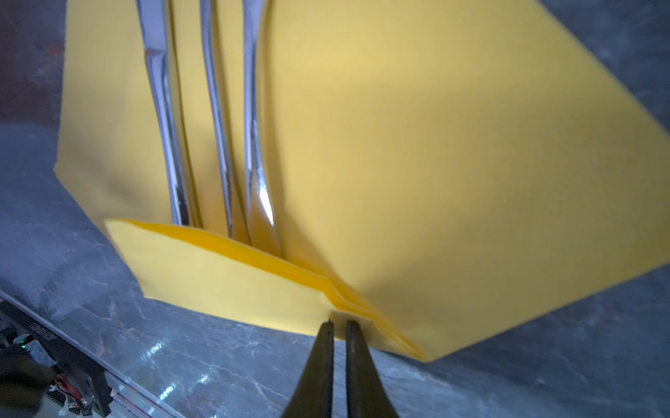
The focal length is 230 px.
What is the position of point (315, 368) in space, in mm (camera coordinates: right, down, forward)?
(-7, 47, 70)

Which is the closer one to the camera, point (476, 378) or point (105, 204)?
point (476, 378)

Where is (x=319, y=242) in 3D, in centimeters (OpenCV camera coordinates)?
(-0.7, 1.5, 9.0)

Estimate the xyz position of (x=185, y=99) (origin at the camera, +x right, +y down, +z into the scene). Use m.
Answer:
(-0.060, -0.037, 0.092)

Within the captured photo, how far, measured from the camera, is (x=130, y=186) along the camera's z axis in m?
0.123

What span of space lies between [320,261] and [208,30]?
3.32 inches

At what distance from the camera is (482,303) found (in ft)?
0.245

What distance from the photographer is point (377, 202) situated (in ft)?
0.251

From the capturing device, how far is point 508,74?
0.056 meters

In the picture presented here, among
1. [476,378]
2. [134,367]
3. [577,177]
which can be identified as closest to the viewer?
[577,177]

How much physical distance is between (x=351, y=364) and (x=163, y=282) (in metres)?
0.099

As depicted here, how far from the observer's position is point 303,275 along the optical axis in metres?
0.090

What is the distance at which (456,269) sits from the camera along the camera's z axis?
2.92 inches

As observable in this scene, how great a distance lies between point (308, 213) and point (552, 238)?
73 mm

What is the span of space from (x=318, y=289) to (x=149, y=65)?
10.3cm

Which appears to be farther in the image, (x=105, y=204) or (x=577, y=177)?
(x=105, y=204)

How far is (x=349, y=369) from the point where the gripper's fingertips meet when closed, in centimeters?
2.6

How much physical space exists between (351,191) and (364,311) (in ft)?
0.143

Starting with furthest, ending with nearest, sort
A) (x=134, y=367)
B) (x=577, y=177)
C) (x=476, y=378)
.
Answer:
(x=134, y=367), (x=476, y=378), (x=577, y=177)

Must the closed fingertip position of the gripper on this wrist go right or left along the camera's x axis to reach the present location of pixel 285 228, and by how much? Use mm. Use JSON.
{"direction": "left", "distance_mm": 20}

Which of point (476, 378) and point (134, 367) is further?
point (134, 367)

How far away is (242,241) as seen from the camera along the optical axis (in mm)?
103

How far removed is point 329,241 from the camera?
0.088 meters

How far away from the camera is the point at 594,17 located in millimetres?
49

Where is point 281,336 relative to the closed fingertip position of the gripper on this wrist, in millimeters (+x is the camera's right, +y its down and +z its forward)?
(-27, 13, 22)

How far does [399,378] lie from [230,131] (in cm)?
11.5

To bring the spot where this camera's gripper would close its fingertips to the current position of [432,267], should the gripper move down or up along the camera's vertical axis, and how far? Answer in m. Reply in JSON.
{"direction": "up", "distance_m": 0.030}
